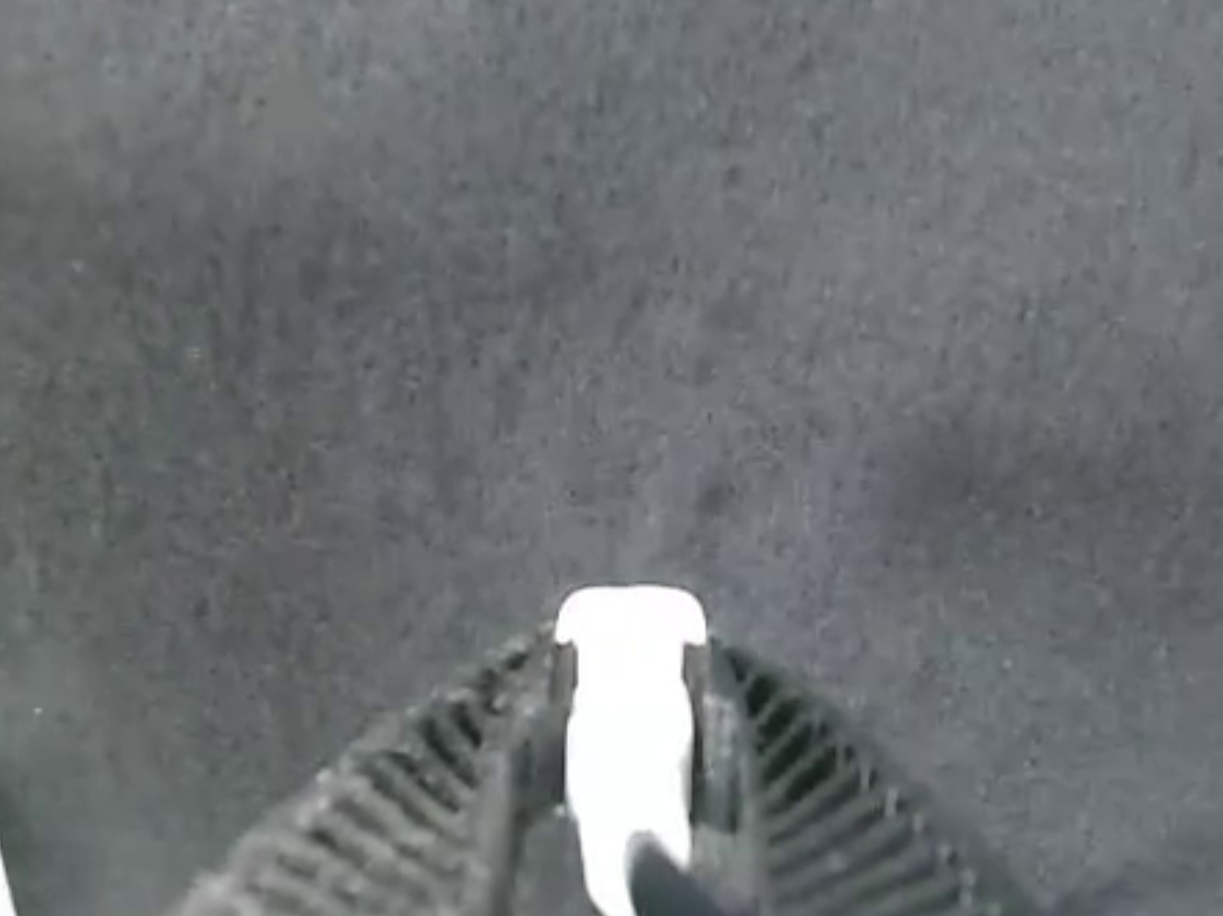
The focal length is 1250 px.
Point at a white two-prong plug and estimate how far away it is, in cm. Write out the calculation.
Pixel: (635, 751)
Endpoints: (565, 754), (693, 754)
Size in pixels = 693 - 565 = 128 px
Actual size ≈ 1.2 cm
Distance = focal length × actual size / size in pixels = 1250 × 1.2 / 128 = 11.7 cm
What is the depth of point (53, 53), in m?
0.178
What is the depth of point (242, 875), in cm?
9.1
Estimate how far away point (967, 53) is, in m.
0.170
